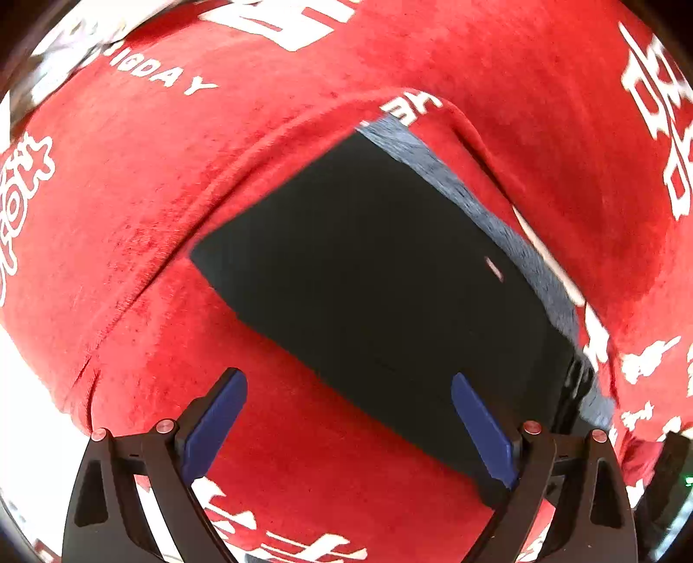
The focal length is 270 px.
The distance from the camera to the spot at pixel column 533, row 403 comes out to 18.2 centimeters.
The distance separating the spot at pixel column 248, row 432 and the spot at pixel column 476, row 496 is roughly 20.3 centimeters.
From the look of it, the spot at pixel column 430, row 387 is 15.2 centimeters from the camera.
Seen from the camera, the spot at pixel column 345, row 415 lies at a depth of 15.3 centimeters.
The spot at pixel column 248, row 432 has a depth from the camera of 13.9 centimeters.
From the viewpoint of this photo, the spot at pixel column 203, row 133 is 15.5 centimeters away.
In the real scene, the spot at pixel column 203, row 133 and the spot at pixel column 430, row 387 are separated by 24.1 centimeters, point to point.
